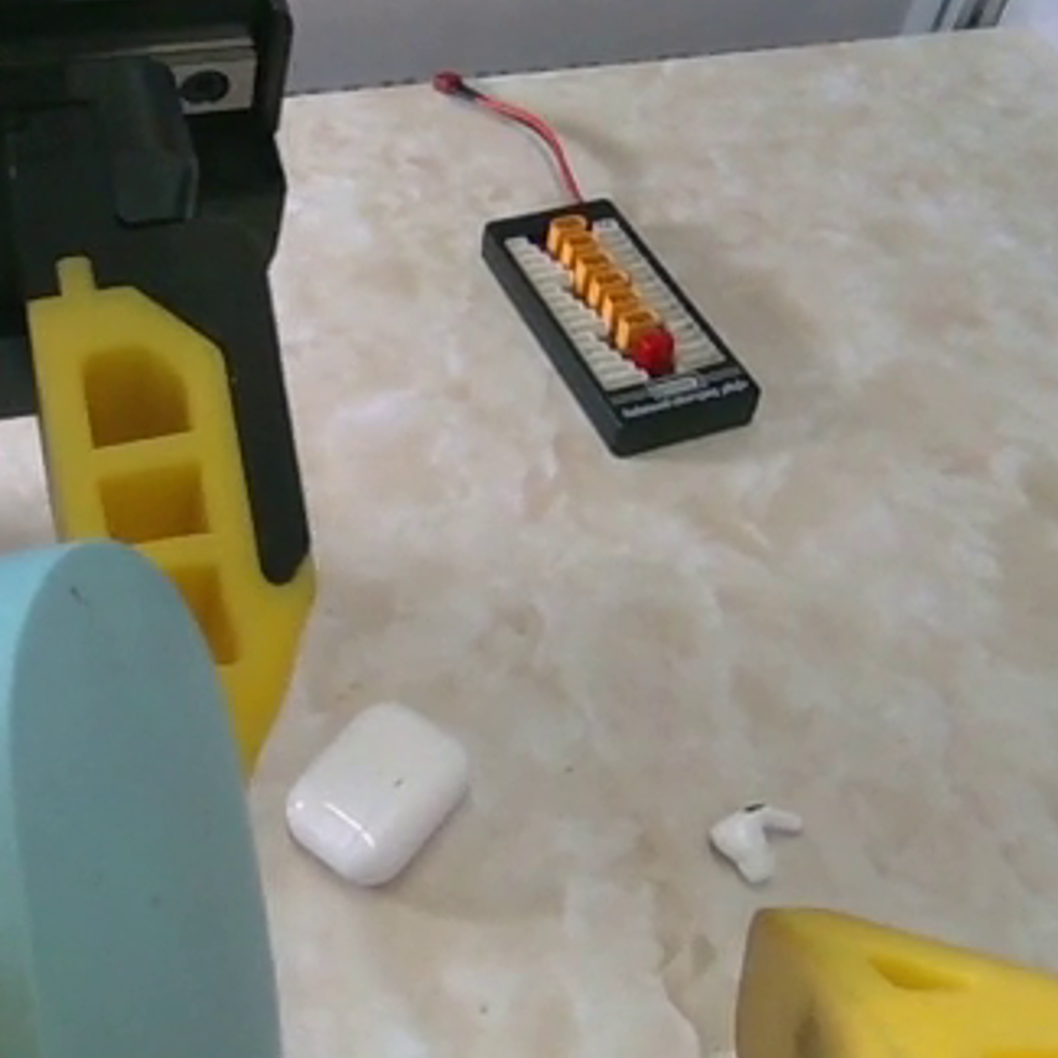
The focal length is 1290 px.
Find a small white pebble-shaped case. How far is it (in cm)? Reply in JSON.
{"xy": [375, 789], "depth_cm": 40.9}
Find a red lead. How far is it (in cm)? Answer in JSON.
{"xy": [529, 122], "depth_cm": 69.3}
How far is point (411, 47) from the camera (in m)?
0.77
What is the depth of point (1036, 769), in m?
0.44
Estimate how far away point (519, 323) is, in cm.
58.9
